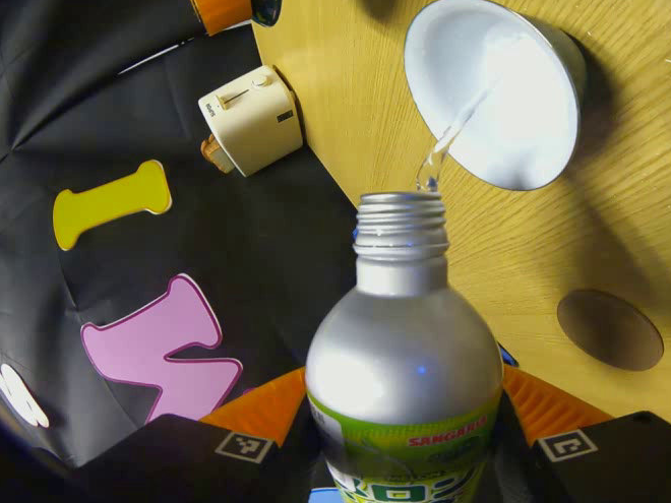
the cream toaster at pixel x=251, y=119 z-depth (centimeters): 57
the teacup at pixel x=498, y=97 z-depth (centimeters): 10
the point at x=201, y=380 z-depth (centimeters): 48
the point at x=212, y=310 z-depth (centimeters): 55
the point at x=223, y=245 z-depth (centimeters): 61
